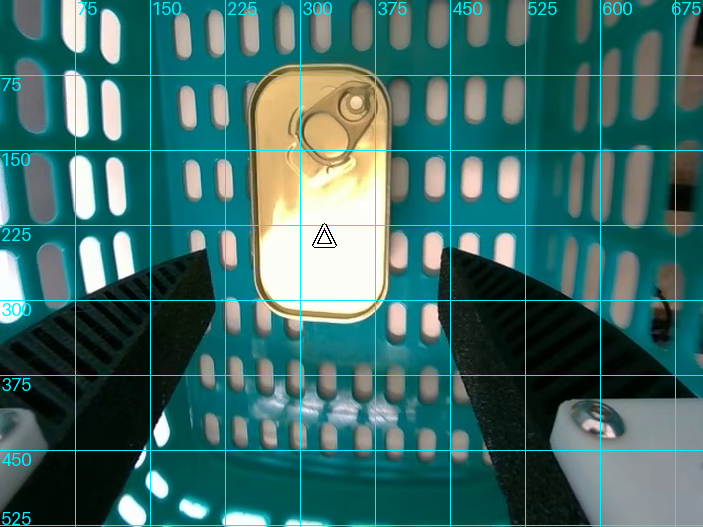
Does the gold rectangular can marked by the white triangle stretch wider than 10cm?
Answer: No
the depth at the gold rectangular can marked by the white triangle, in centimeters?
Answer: Around 18cm
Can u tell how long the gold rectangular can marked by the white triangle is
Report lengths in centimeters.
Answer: Around 11cm
